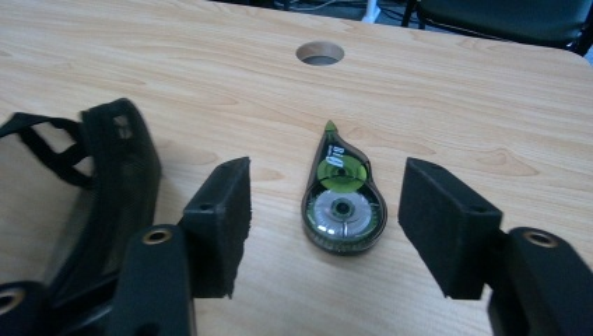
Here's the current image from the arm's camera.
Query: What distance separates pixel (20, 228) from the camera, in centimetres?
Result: 19
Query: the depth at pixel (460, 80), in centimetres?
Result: 28
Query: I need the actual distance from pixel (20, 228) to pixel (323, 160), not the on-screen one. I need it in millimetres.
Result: 194
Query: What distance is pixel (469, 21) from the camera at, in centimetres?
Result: 71
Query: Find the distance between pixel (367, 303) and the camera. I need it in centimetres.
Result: 15
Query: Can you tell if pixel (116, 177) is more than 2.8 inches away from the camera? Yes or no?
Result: yes
